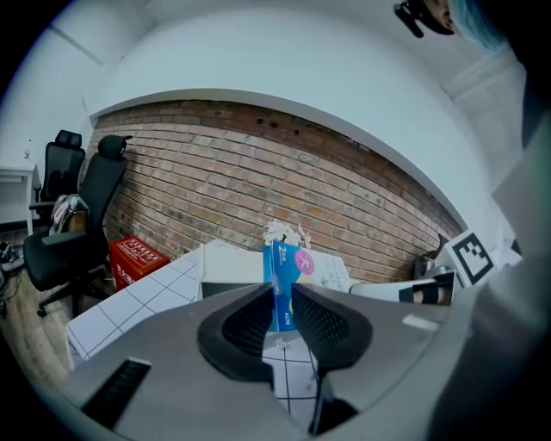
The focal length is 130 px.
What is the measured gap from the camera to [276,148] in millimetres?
574

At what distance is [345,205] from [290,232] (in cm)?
33.0

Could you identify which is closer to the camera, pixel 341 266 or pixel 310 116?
pixel 341 266

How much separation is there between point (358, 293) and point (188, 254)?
0.474 meters

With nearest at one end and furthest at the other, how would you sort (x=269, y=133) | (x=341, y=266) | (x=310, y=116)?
(x=341, y=266) → (x=310, y=116) → (x=269, y=133)

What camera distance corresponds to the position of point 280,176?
0.584 meters

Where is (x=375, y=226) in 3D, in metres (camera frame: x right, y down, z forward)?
(0.535, 0.038, 0.609)

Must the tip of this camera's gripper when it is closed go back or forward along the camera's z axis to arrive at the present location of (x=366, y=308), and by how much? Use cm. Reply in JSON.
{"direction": "back", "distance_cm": 5.4}

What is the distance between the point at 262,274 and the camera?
307 mm

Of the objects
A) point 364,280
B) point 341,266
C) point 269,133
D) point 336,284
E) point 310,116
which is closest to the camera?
point 336,284

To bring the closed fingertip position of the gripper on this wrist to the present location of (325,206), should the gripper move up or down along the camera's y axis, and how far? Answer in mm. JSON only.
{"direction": "up", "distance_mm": 119}

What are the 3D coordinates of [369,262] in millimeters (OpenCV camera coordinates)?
(520, 238, 624)

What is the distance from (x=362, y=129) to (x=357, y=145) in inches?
6.00

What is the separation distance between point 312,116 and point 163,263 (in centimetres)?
105.1

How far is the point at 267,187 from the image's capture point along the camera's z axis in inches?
23.14

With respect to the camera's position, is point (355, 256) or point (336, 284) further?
point (355, 256)

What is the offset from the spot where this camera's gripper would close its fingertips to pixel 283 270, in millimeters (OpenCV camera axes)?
(-2, -3, 15)

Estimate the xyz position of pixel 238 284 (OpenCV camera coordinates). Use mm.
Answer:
(-83, 137, 253)

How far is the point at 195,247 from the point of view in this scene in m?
0.608

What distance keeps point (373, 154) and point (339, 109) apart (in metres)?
0.322

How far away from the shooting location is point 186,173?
0.578 metres

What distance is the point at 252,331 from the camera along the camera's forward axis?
0.078 metres

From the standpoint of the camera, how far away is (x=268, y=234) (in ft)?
1.590

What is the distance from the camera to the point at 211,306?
0.219 feet

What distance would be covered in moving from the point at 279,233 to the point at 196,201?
45.3cm

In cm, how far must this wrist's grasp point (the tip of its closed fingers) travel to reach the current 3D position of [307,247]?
40.7
